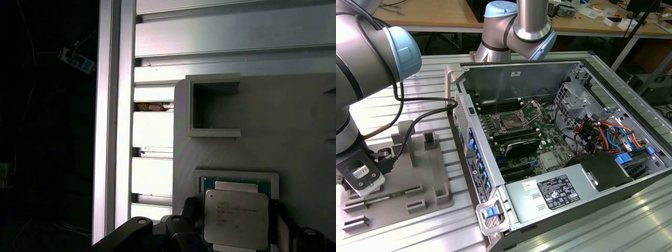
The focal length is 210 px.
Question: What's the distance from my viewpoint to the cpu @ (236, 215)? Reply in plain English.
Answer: The distance between the lens and the cpu @ (236, 215) is 141 millimeters.

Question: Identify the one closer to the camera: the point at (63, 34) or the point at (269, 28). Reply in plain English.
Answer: When the point at (63, 34) and the point at (269, 28) are compared by distance to the camera, the closer is the point at (269, 28).

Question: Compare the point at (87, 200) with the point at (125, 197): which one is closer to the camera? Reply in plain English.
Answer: Between the point at (87, 200) and the point at (125, 197), the one more in the foreground is the point at (125, 197).

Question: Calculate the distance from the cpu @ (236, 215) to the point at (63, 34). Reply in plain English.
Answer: Straight-line distance, the cpu @ (236, 215) to the point at (63, 34): 1293 millimeters.

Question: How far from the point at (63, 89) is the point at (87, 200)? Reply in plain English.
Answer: The 3D distance between the point at (87, 200) and the point at (63, 89) comes to 599 millimeters.

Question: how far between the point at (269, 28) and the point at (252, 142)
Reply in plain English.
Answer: The vector from the point at (269, 28) to the point at (252, 142) has a length of 91 millimeters.

